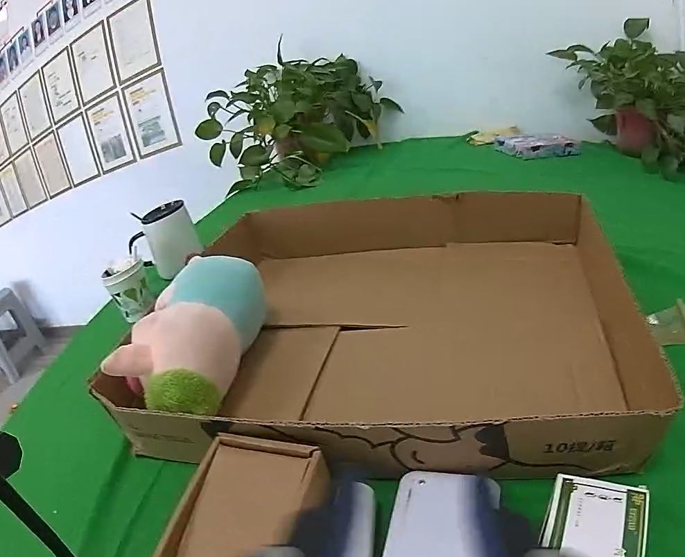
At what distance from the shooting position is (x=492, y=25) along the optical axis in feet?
2.974

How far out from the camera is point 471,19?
3.010 feet

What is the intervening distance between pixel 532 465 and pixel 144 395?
0.306 metres

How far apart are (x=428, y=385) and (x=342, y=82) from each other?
3.036 feet

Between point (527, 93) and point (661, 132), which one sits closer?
point (661, 132)

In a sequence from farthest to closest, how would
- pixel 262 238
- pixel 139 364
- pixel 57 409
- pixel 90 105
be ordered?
pixel 90 105
pixel 262 238
pixel 57 409
pixel 139 364

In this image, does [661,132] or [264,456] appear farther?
[661,132]

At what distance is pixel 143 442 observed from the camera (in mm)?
306

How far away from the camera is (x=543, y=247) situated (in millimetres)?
467

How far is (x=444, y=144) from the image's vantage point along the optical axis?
104.9 centimetres

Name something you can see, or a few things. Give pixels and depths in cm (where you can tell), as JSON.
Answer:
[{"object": "green-and-white packet", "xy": [595, 522], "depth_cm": 16.6}, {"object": "small clear bag", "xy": [674, 321]}, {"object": "small open carton", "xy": [245, 508], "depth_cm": 21.0}, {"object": "large open cardboard box", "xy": [640, 335], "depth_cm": 24.0}, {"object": "plush pig", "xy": [203, 328], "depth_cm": 33.5}]

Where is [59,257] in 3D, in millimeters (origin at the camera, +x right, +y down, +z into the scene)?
(-1433, -178, 1806)

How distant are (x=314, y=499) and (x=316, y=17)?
1178 mm

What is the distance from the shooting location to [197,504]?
21.8 centimetres

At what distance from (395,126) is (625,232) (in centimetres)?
77.2

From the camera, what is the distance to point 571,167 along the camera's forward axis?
777 millimetres

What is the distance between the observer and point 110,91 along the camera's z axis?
129.1cm

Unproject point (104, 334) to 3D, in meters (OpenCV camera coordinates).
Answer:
(-0.356, 0.065, 0.557)
